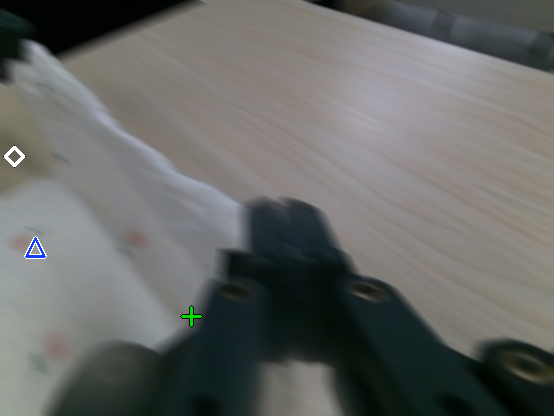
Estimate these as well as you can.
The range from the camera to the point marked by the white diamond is 36 centimeters.
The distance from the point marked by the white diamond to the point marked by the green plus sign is 27 centimeters.
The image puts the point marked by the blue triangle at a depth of 27 centimeters.
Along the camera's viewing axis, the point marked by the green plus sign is 23 centimeters out.
